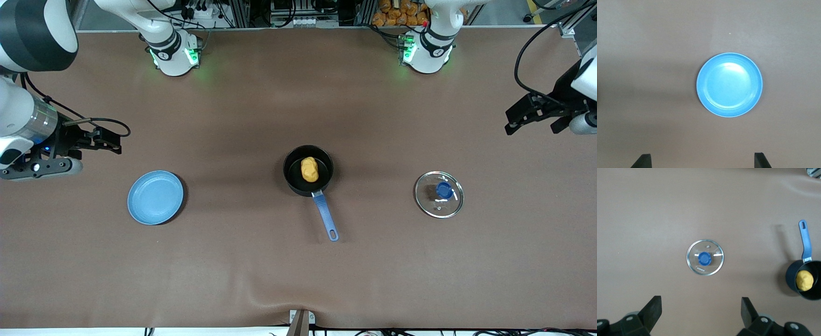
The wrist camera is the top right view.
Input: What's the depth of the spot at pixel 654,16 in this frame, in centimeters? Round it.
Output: approx. 52 centimeters
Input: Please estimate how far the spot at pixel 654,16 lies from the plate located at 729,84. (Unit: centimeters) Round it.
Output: approx. 30 centimeters
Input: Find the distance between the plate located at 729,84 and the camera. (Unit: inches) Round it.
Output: approx. 21 inches
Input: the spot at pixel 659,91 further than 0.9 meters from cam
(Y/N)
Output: N
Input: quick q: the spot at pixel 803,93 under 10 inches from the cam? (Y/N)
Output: N
